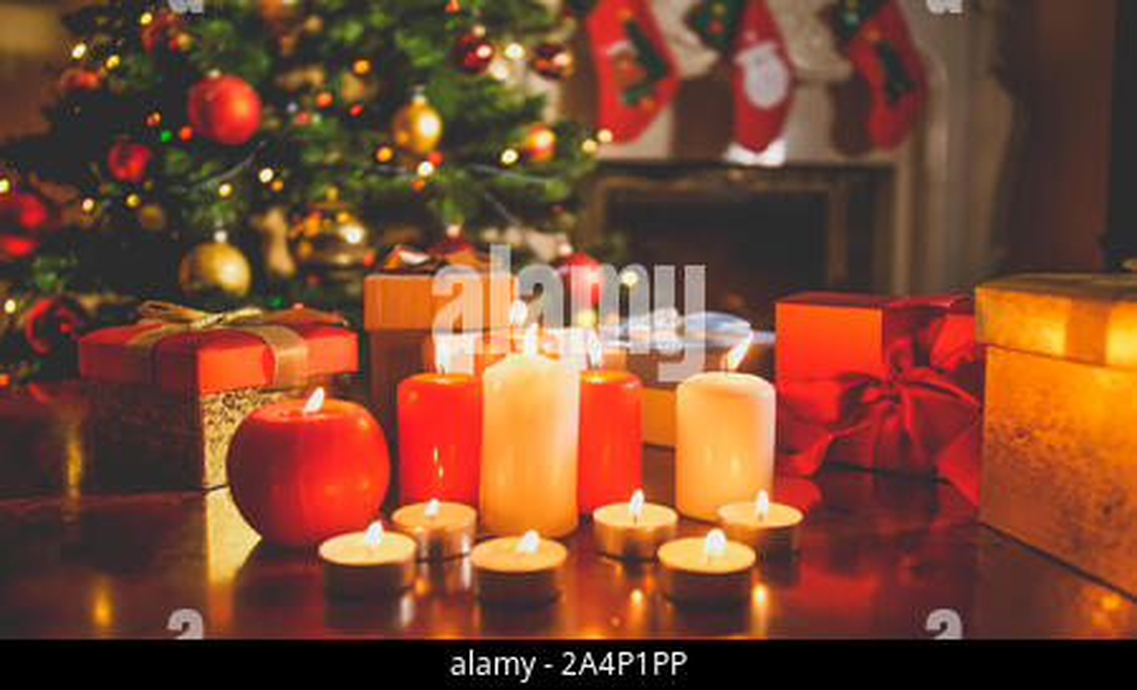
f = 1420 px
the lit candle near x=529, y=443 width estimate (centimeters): 4.2
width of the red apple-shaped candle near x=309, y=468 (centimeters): 7.2
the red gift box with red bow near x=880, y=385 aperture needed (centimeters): 11.5
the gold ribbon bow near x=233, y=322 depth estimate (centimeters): 79.3
